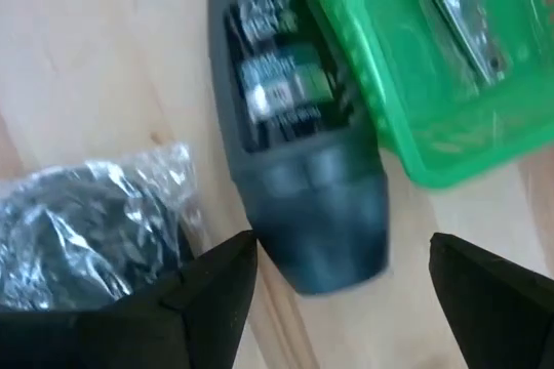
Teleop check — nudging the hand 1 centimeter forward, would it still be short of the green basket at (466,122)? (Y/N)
Y

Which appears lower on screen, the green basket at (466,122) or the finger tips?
the finger tips

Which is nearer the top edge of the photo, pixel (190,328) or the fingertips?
the fingertips

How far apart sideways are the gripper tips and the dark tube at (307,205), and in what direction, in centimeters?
left 1.2

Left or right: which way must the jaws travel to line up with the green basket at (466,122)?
right

